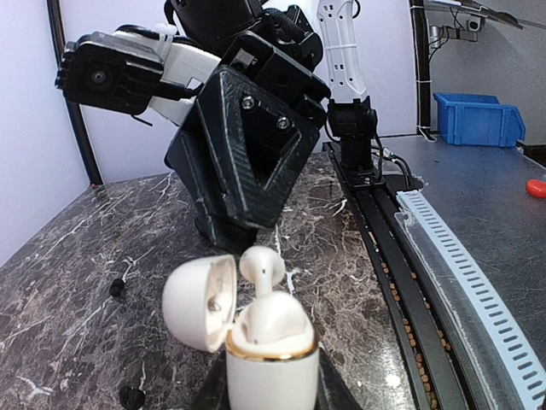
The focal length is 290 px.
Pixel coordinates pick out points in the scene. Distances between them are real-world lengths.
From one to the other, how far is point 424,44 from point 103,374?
35.39 inches

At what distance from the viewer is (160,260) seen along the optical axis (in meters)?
0.402

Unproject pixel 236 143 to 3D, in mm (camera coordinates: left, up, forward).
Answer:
(12, 27, 122)

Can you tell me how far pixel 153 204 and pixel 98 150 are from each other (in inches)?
16.85

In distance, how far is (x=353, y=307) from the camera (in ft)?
0.905

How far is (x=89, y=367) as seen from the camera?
23.6 centimetres

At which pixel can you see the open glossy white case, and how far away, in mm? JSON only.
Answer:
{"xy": [271, 363], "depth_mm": 55}

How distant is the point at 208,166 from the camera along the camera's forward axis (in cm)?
13.0

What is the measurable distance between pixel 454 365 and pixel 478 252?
0.539ft

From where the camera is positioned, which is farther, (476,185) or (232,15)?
(476,185)

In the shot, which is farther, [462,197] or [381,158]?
[381,158]

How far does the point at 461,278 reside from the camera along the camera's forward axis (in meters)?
0.267

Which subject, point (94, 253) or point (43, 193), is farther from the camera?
point (43, 193)

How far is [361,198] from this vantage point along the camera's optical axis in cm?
47.0

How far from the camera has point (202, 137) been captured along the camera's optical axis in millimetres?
144

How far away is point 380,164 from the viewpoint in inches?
19.93

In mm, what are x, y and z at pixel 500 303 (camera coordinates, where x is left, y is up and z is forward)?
(-241, -100, 222)

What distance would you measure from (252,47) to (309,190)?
0.404 meters
